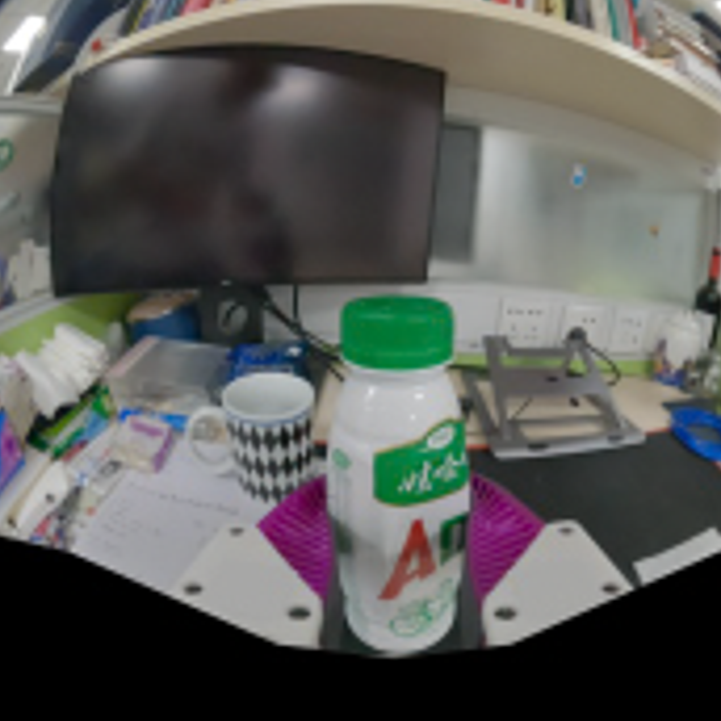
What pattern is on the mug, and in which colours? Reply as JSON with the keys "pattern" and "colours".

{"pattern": "diamond check", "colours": ["black", "white"]}

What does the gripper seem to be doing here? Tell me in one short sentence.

It seems to be grasping, or about to grasp, a drink bottle at a cluttered desk.

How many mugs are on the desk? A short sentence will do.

There is one mug on the desk.

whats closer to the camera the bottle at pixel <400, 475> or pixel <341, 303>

The bottle at pixel <400, 475>.

